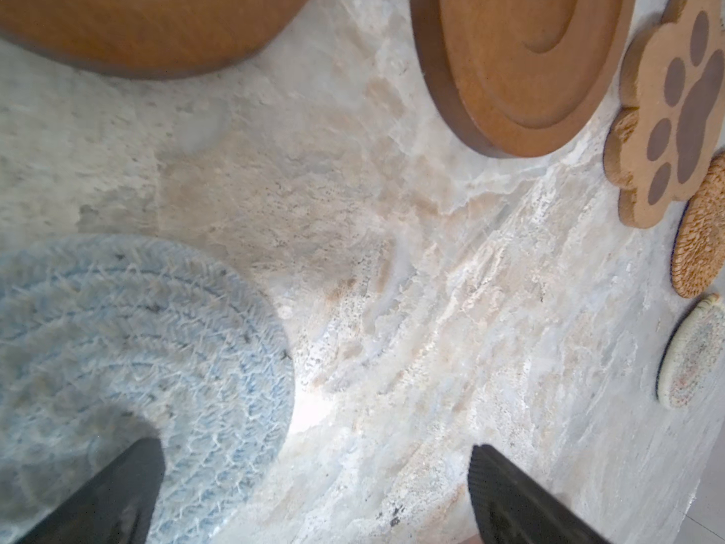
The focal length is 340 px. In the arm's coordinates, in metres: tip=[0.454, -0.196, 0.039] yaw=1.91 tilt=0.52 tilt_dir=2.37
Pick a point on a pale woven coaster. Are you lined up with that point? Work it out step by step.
Pale woven coaster: pixel (718, 205)
Going straight down, the gripper lands at: (279, 401)
Gap right in the picture ≈ 0.355 m
Gap up in the picture ≈ 0.052 m
Picture right, in the arm's axes = (cos(yaw), sin(yaw)) = (cos(1.91), sin(1.91)) = (-0.333, 0.943)
Picture up, in the arm's axes = (-sin(yaw), cos(yaw)) = (-0.943, -0.333)
Move = gap right × picture right + gap up × picture up = 0.355 × (-0.333, 0.943) + 0.052 × (-0.943, -0.333) = (-0.167, 0.317) m
Target = tip + move = (0.454, -0.196) + (-0.167, 0.317) = (0.287, 0.121) m
Length of the move = √((-0.167)² + 0.317²) = 0.358 m
Lined up (within 0.02 m)? 0.358 ≥ 0.02, so no
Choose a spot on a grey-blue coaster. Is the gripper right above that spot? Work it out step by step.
Grey-blue coaster: pixel (89, 342)
Going straight down, the gripper lands at: (279, 401)
Gap right in the picture ≈ -0.051 m
Gap up in the picture ≈ 0.034 m
Picture right, in the arm's axes = (cos(yaw), sin(yaw)) = (cos(1.91), sin(1.91)) = (-0.333, 0.943)
Picture up, in the arm's axes = (-sin(yaw), cos(yaw)) = (-0.943, -0.333)
Move = gap right × picture right + gap up × picture up = -0.051 × (-0.333, 0.943) + 0.034 × (-0.943, -0.333) = (-0.015, -0.059) m
Target = tip + move = (0.454, -0.196) + (-0.015, -0.059) = (0.439, -0.255) m
Length of the move = √((-0.015)² + (-0.059)²) = 0.061 m
Lined up (within 0.02 m)? 0.061 ≥ 0.02, so no
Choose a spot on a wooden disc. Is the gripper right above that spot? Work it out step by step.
Wooden disc: pixel (145, 10)
Going straight down, the gripper lands at: (279, 401)
Gap right in the picture ≈ -0.030 m
Gap up in the picture ≈ 0.104 m
Picture right, in the arm's axes = (cos(yaw), sin(yaw)) = (cos(1.91), sin(1.91)) = (-0.333, 0.943)
Picture up, in the arm's axes = (-sin(yaw), cos(yaw)) = (-0.943, -0.333)
Move = gap right × picture right + gap up × picture up = -0.030 × (-0.333, 0.943) + 0.104 × (-0.943, -0.333) = (-0.088, -0.063) m
Target = tip + move = (0.454, -0.196) + (-0.088, -0.063) = (0.366, -0.259) m
Length of the move = √((-0.088)² + (-0.063)²) = 0.108 m
Lined up (within 0.02 m)? 0.108 ≥ 0.02, so no
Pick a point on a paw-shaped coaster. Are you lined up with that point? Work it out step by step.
Paw-shaped coaster: pixel (681, 62)
Going straight down, the gripper lands at: (279, 401)
Gap right in the picture ≈ 0.229 m
Gap up in the picture ≈ 0.127 m
Picture right, in the arm's axes = (cos(yaw), sin(yaw)) = (cos(1.91), sin(1.91)) = (-0.333, 0.943)
Picture up, in the arm's axes = (-sin(yaw), cos(yaw)) = (-0.943, -0.333)
Move = gap right × picture right + gap up × picture up = 0.229 × (-0.333, 0.943) + 0.127 × (-0.943, -0.333) = (-0.196, 0.174) m
Target = tip + move = (0.454, -0.196) + (-0.196, 0.174) = (0.258, -0.022) m
Length of the move = √((-0.196)² + 0.174²) = 0.262 m
Lined up (within 0.02 m)? 0.262 ≥ 0.02, so no
